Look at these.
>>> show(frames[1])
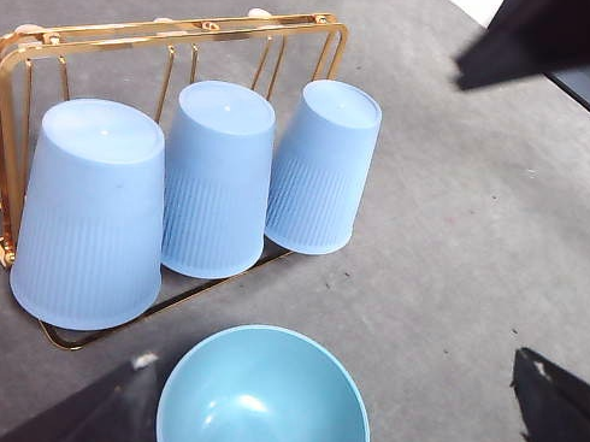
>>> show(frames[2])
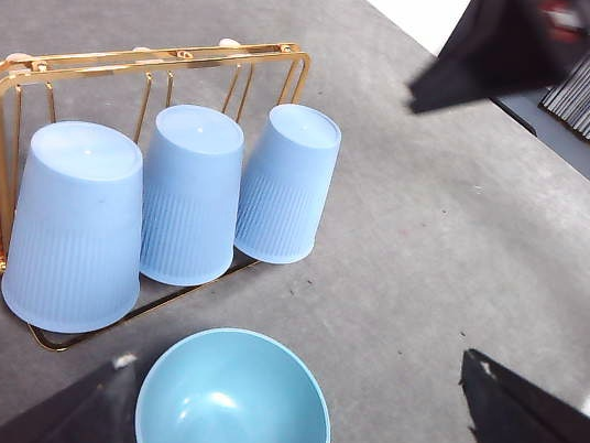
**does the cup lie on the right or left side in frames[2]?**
left

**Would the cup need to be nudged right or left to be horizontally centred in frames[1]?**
right

